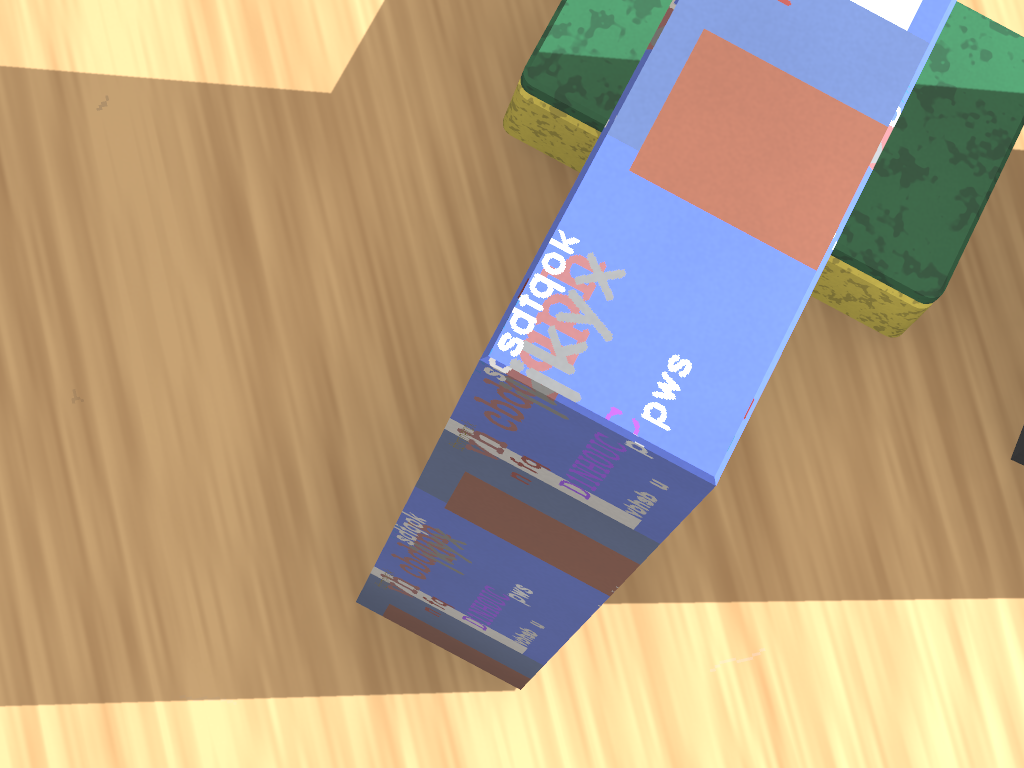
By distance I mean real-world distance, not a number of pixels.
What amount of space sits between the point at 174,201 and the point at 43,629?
0.090 m

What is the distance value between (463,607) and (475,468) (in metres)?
0.084

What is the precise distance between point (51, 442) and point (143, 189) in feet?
0.182

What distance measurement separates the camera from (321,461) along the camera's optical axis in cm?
53.9

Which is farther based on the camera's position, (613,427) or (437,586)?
(437,586)

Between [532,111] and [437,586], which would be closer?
[437,586]

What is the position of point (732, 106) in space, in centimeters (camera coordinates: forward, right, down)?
(38.6, 3.1, -3.9)

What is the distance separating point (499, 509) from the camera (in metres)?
0.430

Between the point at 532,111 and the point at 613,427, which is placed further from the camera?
the point at 532,111

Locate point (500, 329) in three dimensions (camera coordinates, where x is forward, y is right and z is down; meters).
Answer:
(0.372, -0.002, -0.007)

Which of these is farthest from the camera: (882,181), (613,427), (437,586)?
(882,181)

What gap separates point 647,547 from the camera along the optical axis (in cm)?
41.1

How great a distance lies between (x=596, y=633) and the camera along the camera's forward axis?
1.765 ft

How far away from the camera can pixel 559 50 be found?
1.764 feet

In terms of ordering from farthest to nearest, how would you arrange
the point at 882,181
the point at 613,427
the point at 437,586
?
the point at 882,181
the point at 437,586
the point at 613,427

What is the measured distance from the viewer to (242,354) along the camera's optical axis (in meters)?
0.542

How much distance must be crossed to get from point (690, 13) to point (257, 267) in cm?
17.9

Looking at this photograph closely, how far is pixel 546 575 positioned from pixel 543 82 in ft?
0.407

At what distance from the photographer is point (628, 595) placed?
54.1 centimetres

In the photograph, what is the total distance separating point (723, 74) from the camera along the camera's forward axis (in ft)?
1.270

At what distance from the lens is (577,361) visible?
14.65 inches

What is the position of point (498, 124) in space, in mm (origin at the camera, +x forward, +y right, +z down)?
(564, -3, -54)

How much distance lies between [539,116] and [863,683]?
130 millimetres
